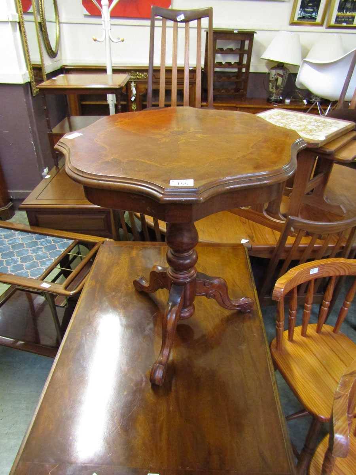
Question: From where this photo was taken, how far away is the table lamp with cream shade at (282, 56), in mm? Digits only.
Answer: 2524

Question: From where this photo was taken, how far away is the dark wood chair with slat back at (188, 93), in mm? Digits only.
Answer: 1549

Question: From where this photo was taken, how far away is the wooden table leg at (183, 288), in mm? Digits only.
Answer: 1106

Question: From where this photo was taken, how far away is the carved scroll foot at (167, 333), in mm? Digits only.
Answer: 1047

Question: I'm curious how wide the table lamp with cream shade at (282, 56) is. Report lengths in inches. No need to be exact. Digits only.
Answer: 10

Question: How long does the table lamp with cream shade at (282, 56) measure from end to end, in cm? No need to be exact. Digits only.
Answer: 46

